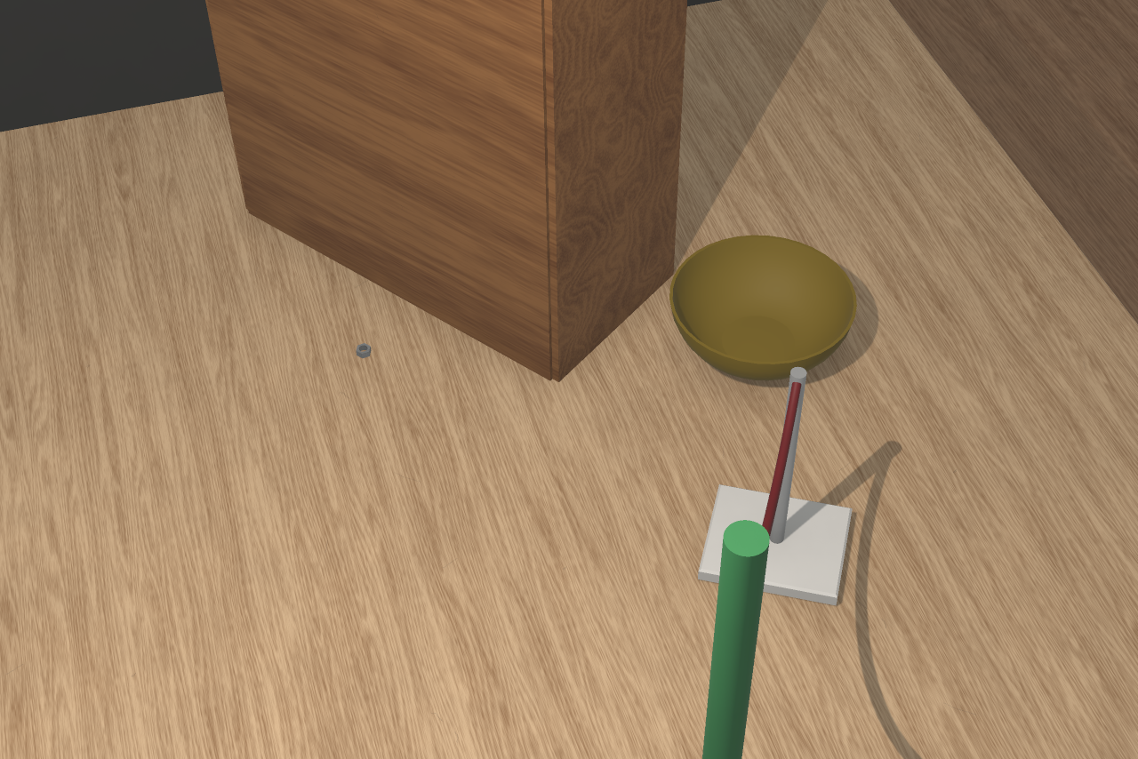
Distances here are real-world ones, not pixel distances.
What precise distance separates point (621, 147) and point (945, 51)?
219.2 cm

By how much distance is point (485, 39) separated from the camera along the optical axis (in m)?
1.356

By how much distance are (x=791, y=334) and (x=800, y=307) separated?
32 millimetres

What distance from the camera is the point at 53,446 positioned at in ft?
5.065

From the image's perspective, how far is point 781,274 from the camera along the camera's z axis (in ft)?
5.423

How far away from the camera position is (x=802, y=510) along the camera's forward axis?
1465mm

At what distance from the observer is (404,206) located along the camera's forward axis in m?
1.575

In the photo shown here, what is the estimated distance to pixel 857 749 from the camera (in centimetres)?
131.7

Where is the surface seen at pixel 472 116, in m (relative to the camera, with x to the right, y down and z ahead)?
(-0.083, -0.225, 1.428)

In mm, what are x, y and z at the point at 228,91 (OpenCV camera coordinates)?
(-336, -285, 1649)

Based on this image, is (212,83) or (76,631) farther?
(212,83)

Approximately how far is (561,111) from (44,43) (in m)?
0.776

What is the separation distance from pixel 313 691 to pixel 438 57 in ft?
1.761

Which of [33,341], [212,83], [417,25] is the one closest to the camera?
[417,25]

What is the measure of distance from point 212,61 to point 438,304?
0.514 metres

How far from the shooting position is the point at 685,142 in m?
1.844

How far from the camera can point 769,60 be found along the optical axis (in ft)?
6.390

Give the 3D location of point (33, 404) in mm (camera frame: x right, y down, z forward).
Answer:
(-507, 24, 1580)

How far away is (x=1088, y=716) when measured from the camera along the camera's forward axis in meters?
1.336

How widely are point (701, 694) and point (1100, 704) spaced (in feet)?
1.050

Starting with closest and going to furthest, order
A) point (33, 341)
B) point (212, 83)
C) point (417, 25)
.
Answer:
point (417, 25) → point (33, 341) → point (212, 83)

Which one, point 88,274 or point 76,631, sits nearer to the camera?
point 76,631
